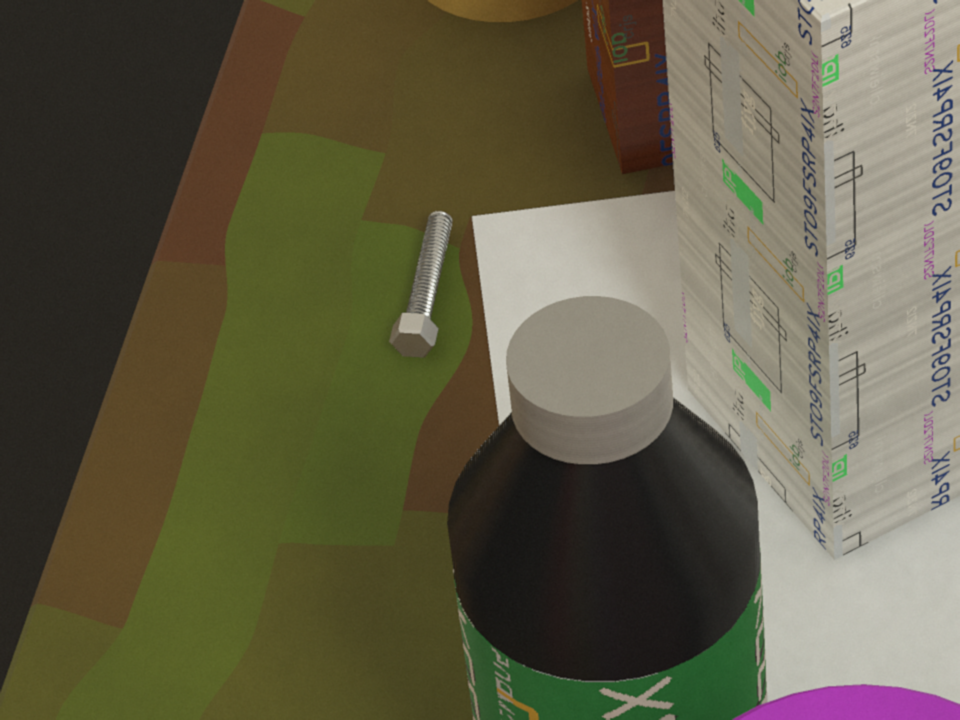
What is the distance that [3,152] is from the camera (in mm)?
2304

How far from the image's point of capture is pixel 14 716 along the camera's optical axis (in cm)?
85.3

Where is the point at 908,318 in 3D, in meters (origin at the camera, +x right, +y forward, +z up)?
(0.090, 0.819, 0.009)

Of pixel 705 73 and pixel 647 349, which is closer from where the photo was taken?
pixel 647 349

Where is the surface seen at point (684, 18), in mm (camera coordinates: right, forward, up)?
(42, 805, 70)

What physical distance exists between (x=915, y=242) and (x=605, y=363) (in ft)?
0.38

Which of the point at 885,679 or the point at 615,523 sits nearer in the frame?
the point at 615,523

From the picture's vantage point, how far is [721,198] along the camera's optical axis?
2.721 feet

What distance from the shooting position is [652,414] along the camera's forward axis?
0.71 metres

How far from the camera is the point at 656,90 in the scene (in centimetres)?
93.2

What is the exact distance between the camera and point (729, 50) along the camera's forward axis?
79.1 centimetres

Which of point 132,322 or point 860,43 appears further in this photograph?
point 132,322

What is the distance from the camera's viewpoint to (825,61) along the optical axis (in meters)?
0.75

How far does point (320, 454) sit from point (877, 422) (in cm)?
13.6

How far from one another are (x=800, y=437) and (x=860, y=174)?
3.42 inches

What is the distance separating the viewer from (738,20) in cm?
78.0

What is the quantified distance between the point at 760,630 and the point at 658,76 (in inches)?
8.13
